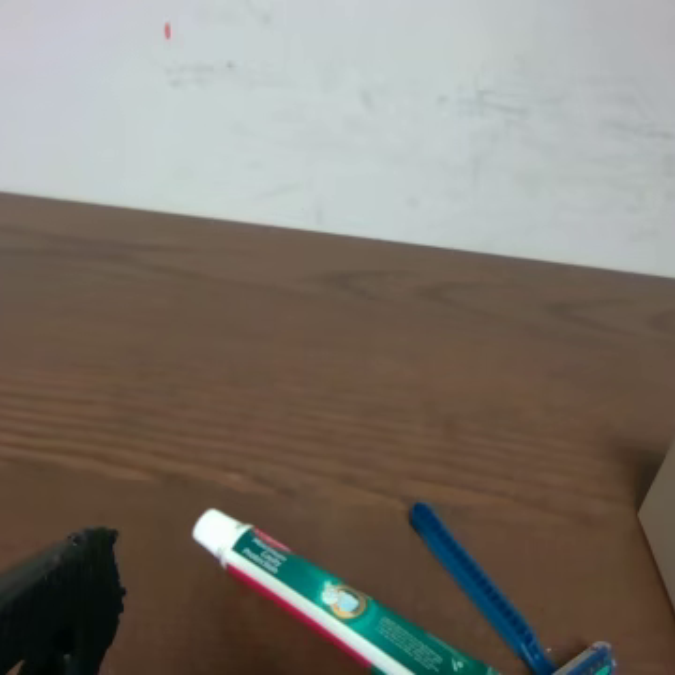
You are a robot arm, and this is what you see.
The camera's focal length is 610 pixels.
Distance from the claw tips to the small toothpaste tube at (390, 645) is estimated at 17.3 centimeters.
